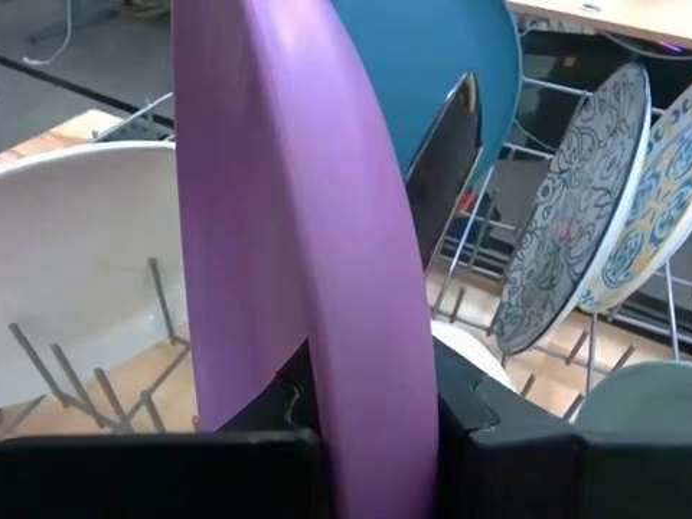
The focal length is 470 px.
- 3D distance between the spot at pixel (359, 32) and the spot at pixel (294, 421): 45.2 cm
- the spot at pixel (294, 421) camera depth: 6.1 cm
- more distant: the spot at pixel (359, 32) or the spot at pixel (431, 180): the spot at pixel (359, 32)
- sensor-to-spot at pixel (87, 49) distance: 286.1 cm
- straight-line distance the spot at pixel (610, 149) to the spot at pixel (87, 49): 334.6 cm
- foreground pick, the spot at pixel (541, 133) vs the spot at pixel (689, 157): the spot at pixel (689, 157)
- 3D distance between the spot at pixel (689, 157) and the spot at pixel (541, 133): 202.8 cm
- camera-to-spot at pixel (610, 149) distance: 32.2 cm
